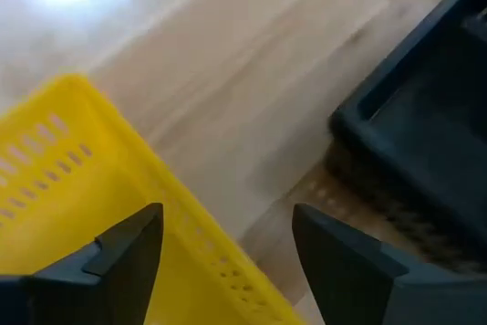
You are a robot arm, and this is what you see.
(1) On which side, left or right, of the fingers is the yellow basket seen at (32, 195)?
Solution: Left for the yellow basket seen at (32, 195).
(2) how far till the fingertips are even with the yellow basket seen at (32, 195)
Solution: Around 4 cm forward.
